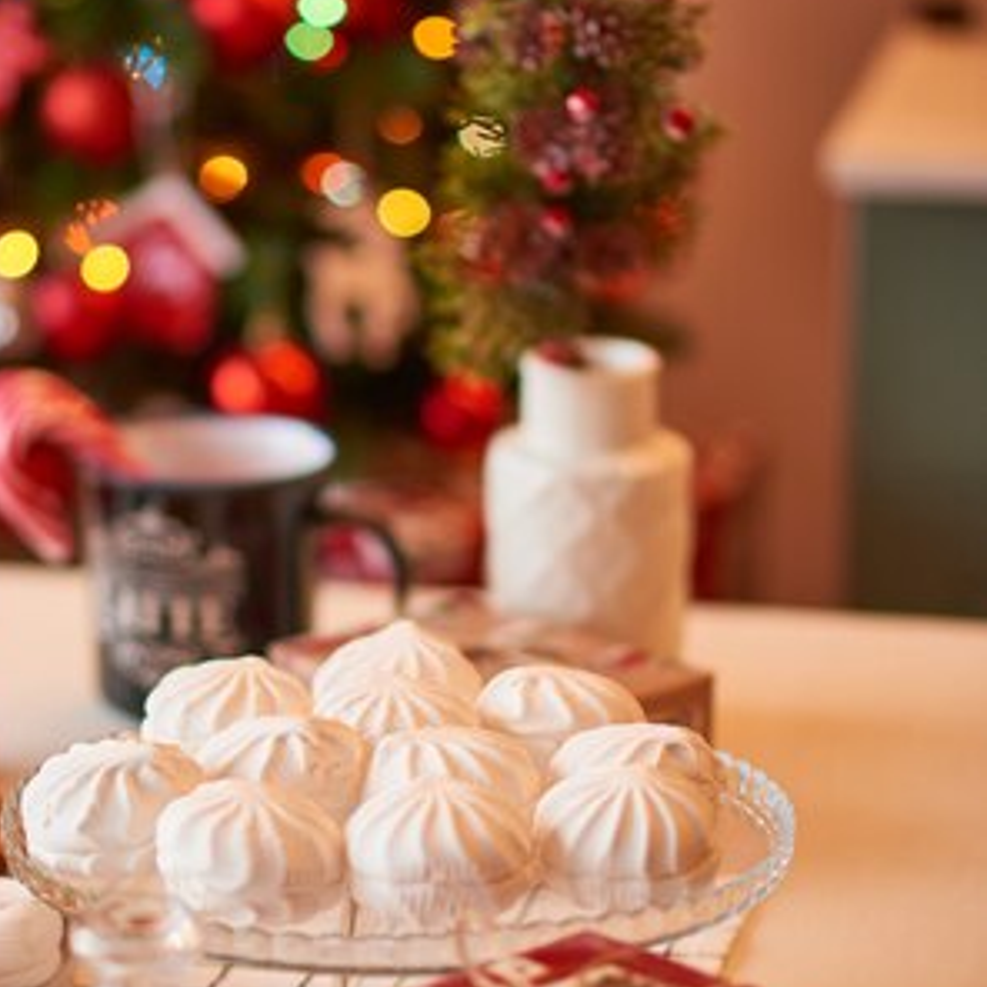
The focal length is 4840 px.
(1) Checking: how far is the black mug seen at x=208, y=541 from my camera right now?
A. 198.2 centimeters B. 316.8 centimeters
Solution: A
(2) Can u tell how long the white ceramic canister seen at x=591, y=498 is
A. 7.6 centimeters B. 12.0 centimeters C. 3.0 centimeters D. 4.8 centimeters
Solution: B
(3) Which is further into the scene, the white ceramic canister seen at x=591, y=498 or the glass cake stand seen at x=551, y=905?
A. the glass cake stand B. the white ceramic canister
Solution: B
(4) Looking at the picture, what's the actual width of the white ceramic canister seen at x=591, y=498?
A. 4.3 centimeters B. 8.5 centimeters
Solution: B
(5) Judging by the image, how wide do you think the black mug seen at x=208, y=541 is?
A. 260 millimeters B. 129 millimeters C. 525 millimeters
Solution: B
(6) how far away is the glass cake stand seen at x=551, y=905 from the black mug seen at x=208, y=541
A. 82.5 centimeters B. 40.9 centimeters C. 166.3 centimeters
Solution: B
